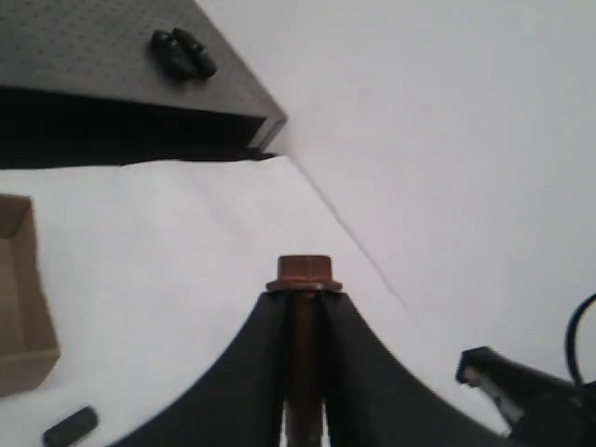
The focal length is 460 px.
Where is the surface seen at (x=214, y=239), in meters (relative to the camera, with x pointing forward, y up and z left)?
(0.568, -0.045, 0.104)

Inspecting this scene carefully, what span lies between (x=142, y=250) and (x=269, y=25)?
521 millimetres

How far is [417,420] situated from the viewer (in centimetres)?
6.4

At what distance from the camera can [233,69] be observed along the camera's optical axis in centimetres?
81.8

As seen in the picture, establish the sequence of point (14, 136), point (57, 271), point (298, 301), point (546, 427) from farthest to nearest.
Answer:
1. point (14, 136)
2. point (57, 271)
3. point (546, 427)
4. point (298, 301)

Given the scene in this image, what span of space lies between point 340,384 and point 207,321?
1.372 ft

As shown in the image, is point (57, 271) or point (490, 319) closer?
point (57, 271)

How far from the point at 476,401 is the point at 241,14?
76.9 cm

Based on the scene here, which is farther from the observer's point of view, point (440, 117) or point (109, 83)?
point (440, 117)

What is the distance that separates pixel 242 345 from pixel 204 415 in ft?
0.074

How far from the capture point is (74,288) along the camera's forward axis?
0.408 m

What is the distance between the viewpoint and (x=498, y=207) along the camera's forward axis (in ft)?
2.156

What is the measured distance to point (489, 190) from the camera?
0.662m

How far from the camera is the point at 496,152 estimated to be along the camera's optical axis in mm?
650

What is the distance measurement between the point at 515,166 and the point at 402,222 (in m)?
0.184

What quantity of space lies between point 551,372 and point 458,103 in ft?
1.309

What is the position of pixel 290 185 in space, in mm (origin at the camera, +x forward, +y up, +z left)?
(774, 30, 15)

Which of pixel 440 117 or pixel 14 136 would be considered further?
pixel 440 117

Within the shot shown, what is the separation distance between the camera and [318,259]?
4.50 inches

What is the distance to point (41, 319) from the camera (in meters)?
0.343

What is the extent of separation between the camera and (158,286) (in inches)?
18.36

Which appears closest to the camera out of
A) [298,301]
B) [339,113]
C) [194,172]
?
[298,301]

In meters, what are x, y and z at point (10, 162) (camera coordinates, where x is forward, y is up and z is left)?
(0.455, 0.040, 0.282)
